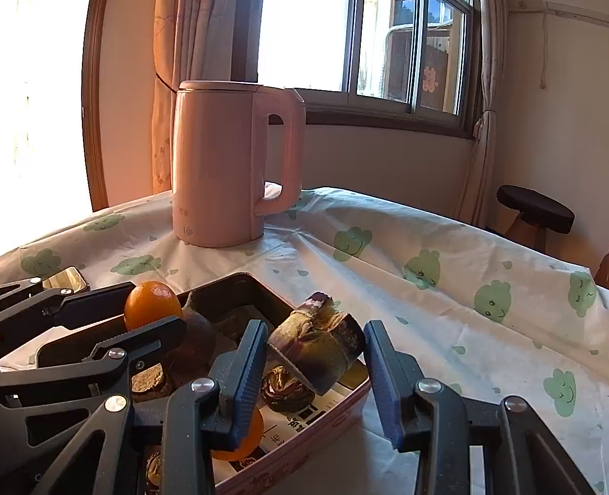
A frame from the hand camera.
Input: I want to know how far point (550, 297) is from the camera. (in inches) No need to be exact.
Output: 10 in
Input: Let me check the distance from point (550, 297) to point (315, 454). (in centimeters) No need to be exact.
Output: 30 cm
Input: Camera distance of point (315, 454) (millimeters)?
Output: 155 mm
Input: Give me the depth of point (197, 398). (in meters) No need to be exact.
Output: 0.07 m
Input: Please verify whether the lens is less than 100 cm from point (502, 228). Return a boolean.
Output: false
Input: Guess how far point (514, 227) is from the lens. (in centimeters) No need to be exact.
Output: 166 cm
